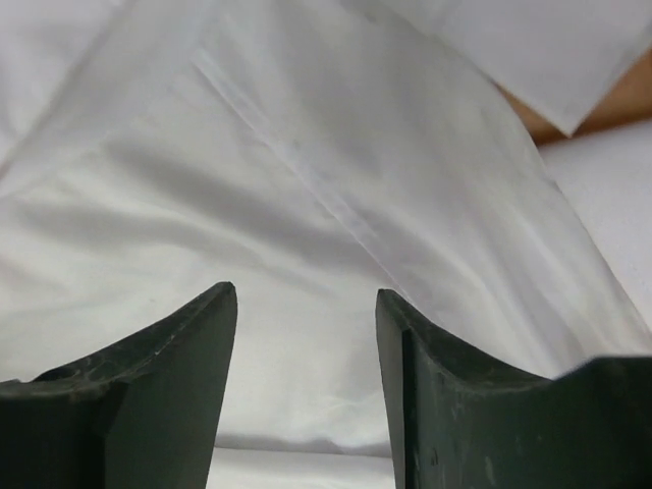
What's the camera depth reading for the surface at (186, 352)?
The surface at (186, 352) appears at a camera distance of 0.098 m.
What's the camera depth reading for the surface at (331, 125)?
The surface at (331, 125) appears at a camera distance of 0.176 m.
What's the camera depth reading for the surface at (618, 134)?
The surface at (618, 134) appears at a camera distance of 0.159 m.
